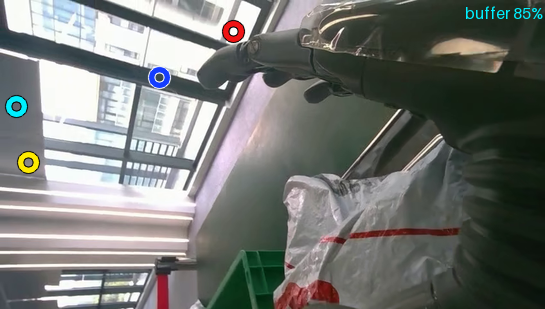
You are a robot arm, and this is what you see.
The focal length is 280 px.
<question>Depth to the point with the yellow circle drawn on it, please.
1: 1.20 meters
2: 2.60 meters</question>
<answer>2: 2.60 meters</answer>
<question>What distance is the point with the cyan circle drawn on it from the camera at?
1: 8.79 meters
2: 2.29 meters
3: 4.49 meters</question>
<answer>2: 2.29 meters</answer>
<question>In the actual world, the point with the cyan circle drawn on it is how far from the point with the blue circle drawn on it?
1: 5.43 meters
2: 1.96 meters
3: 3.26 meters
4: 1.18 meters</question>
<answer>4: 1.18 meters</answer>
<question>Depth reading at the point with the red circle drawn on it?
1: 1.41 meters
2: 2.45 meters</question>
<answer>2: 2.45 meters</answer>
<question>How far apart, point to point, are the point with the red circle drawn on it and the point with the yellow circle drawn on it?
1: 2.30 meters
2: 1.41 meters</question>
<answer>1: 2.30 meters</answer>
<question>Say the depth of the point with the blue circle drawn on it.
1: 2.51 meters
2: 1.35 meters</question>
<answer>1: 2.51 meters</answer>
